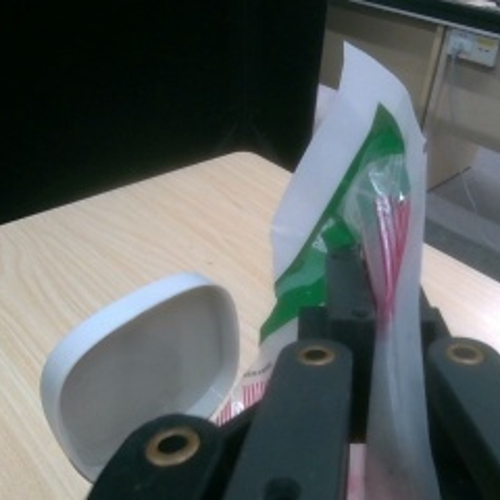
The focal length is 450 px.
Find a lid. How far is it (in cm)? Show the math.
Position in the image: (140, 365)
Opposite edges: (49, 420), (234, 319)
Apparent span = √((234 − 49)² + (420 − 319)²) = 211 px
Physical span ≈ 7.6 cm
Depth = focal length × physical span ÷ apparent span = 450 × 7.6 ÷ 211 = 16.2 cm
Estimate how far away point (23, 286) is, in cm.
40.2
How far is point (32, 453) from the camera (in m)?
0.287
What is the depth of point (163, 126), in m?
1.065
